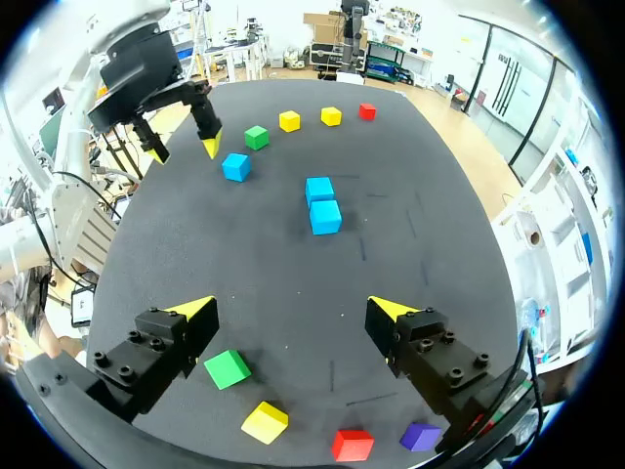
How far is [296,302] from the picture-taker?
0.208 metres

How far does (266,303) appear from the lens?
20.7cm

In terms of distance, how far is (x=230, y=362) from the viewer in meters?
0.146

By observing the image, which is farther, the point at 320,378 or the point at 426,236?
the point at 426,236

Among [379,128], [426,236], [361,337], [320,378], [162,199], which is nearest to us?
[320,378]

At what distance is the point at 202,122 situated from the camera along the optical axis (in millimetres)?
193

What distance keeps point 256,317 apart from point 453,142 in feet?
8.976

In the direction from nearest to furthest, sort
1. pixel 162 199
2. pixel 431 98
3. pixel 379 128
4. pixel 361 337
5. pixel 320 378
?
pixel 320 378 < pixel 361 337 < pixel 162 199 < pixel 379 128 < pixel 431 98

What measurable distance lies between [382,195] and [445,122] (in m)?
3.006

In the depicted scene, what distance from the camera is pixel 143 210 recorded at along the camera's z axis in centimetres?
26.9

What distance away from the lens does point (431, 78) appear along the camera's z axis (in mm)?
2784

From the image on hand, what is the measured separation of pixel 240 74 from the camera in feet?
8.093

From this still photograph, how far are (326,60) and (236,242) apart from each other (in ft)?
12.036

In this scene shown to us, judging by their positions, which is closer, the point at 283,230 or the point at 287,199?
the point at 283,230

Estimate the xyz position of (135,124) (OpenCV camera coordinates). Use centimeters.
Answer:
(-20.9, -13.1, 17.6)

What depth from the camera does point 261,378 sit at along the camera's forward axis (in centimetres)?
16.3

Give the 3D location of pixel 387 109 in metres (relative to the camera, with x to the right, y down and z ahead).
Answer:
(0.243, -0.324, 0.465)

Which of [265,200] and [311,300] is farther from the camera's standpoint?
[265,200]

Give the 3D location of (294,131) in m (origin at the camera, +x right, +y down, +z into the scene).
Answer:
(-0.009, -0.190, 0.378)

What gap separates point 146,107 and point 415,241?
1.204ft

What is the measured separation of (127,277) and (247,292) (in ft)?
0.602

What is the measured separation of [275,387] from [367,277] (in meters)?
0.158

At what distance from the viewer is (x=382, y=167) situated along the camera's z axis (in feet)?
1.073
